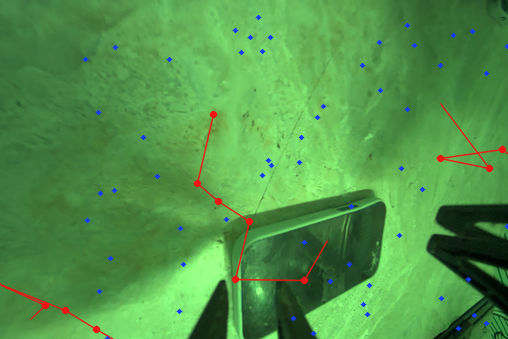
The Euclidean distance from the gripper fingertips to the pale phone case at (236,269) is 24 millimeters.
